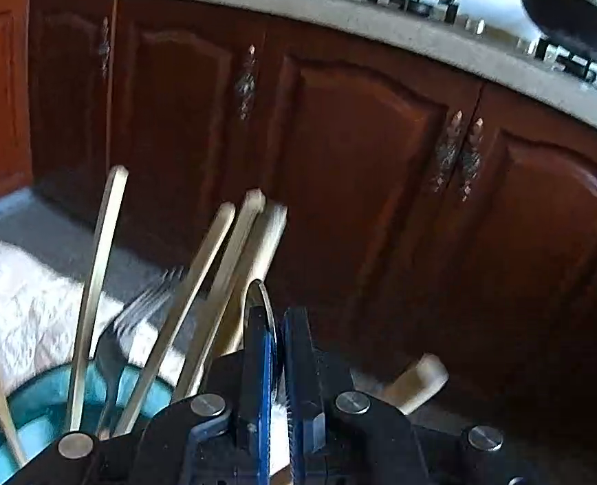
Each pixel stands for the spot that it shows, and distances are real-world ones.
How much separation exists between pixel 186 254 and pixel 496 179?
767 mm

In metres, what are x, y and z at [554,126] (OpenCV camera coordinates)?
(0.431, -0.183, 0.596)

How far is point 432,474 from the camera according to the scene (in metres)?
0.07

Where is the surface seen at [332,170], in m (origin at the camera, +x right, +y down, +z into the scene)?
(0.066, -0.136, 0.805)

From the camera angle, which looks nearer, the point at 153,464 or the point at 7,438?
the point at 153,464

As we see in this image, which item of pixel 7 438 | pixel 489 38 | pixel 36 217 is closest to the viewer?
pixel 7 438

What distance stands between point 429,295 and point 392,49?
0.49 metres

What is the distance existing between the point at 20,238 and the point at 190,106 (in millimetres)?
748

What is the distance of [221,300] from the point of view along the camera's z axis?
0.494ft

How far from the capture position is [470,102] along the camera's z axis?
64.1 cm

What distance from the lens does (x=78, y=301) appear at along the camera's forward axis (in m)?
0.30

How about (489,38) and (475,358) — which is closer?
(489,38)

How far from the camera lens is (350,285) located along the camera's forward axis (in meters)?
0.91

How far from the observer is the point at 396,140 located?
72.7cm

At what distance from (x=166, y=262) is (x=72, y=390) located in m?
1.01

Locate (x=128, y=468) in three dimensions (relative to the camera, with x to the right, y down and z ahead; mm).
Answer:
(-31, 43, 67)

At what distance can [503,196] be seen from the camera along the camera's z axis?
2.263 feet

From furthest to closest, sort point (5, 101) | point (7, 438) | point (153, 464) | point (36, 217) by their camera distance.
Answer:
point (36, 217) > point (5, 101) > point (7, 438) > point (153, 464)

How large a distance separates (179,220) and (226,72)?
0.40 metres

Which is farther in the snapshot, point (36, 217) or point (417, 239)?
point (36, 217)

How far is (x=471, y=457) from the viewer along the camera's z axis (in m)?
0.07

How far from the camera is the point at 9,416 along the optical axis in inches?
5.70

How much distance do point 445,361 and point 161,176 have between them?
80.2 centimetres
